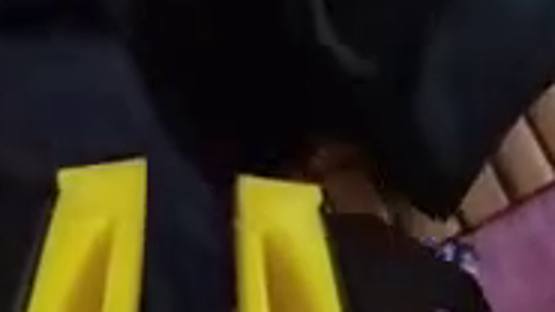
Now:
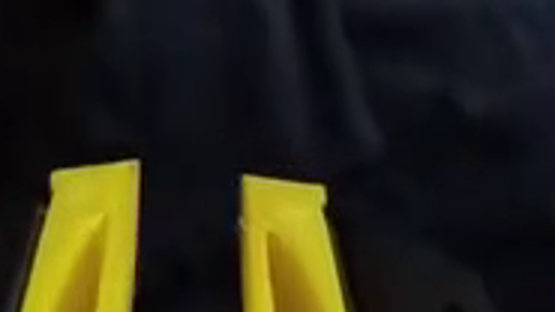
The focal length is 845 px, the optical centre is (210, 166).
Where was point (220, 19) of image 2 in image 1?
[336, 49]
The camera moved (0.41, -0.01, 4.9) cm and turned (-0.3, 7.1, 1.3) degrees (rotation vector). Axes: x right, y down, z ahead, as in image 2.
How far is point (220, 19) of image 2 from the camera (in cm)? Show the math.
Same point in image 1: (336, 49)
Lens distortion: small
Without the rotation = (336, 49) rotated by (0.3, -7.1, -1.3) degrees = (228, 44)
Shift in y = 44 - 19 = 25 px
Pixels from centre = 44 - 166 = -122 px
Depth = (focal length * move down - pixels from centre * move ahead) / shift = (845 * (-0.01) - (-122) * 4.9) / 25 = (-8.45 - (-597.8)) / 25 = 589.35 / 25 = 23.6 cm
